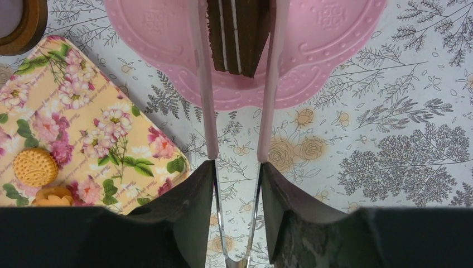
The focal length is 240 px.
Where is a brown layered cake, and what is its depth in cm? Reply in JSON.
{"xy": [239, 18], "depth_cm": 11.1}
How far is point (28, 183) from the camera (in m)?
0.288
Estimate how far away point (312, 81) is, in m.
0.249
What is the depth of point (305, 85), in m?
0.251
